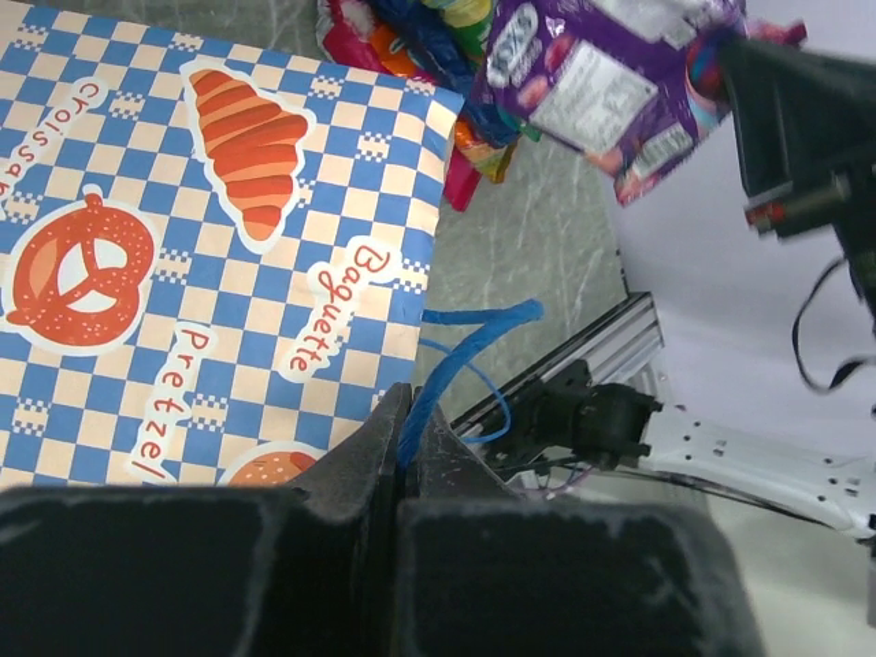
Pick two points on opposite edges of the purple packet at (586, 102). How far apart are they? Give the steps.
Real span ≈ 12.0 cm
Edge pixels: (485, 102), (712, 102)
Span in the image = 712 − 485 = 227 px
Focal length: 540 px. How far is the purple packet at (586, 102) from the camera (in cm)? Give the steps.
Distance = focal length × real span ÷ span in the image = 540 × 12.0 ÷ 227 = 28.5 cm
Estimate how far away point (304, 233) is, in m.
0.183
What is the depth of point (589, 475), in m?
0.716
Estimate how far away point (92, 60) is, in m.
0.192
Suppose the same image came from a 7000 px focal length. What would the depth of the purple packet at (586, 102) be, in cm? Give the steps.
Distance = focal length × real span ÷ span in the image = 7000 × 12.0 ÷ 227 = 370.0 cm
